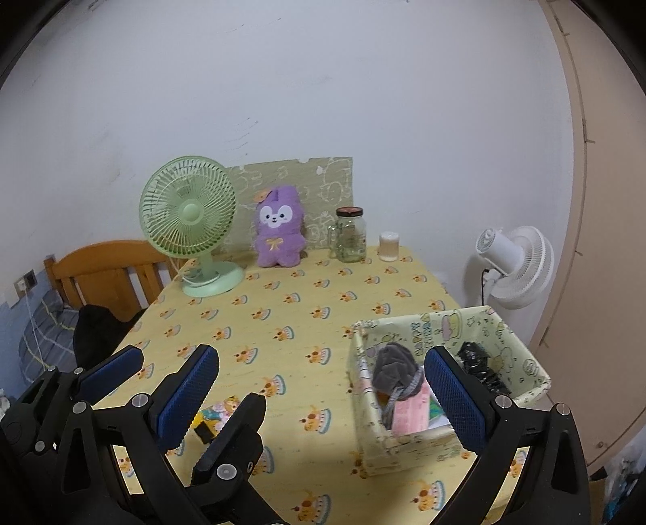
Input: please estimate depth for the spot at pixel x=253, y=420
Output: Roughly 97 millimeters.
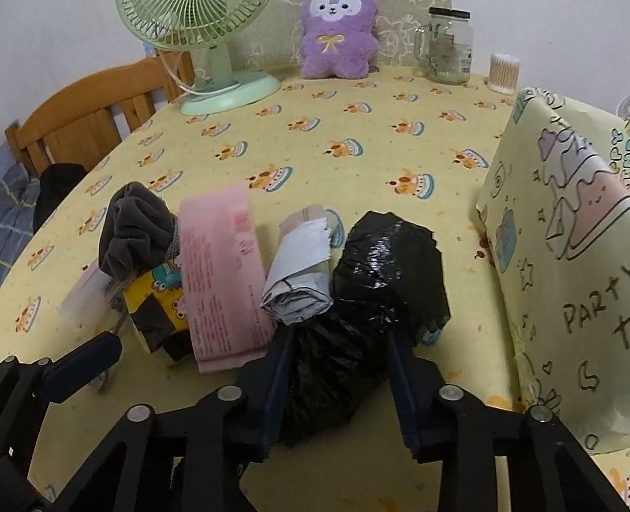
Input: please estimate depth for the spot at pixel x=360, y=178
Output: Roughly 237 millimeters.
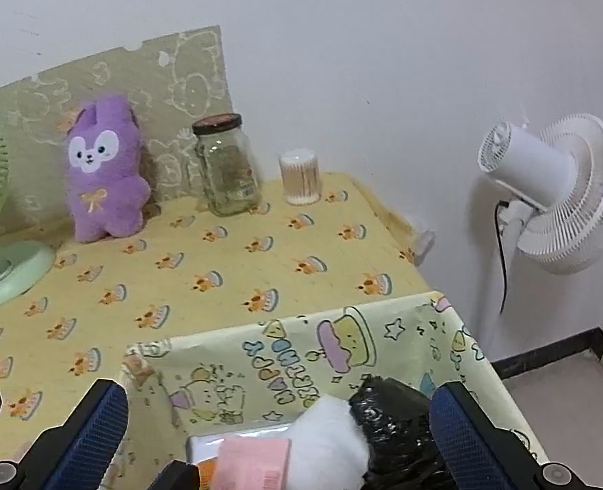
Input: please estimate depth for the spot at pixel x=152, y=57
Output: Roughly 596 millimeters.
